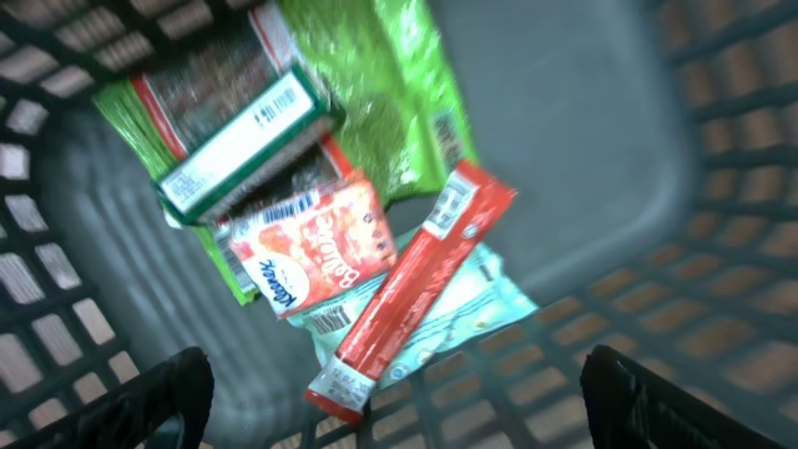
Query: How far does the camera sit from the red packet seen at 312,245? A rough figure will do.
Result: 20 cm
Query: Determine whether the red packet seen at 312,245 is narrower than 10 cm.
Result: yes
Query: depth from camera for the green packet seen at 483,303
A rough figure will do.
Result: 22 cm
